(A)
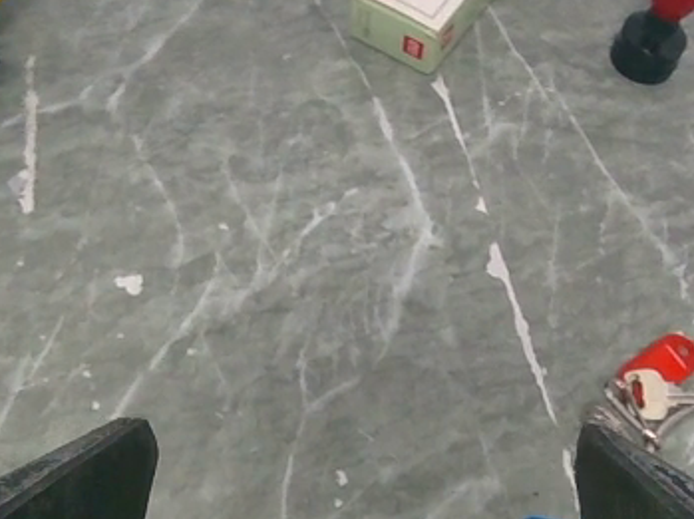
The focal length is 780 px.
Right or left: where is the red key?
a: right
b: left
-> a
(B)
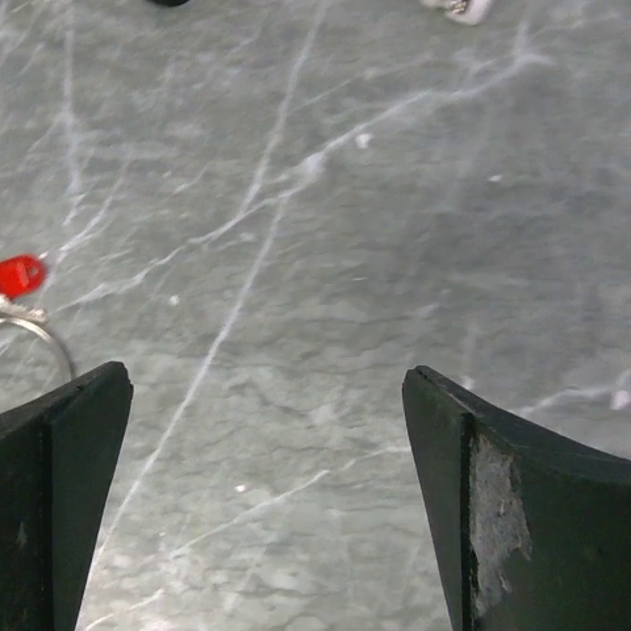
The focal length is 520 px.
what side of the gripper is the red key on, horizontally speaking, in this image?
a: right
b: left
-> b
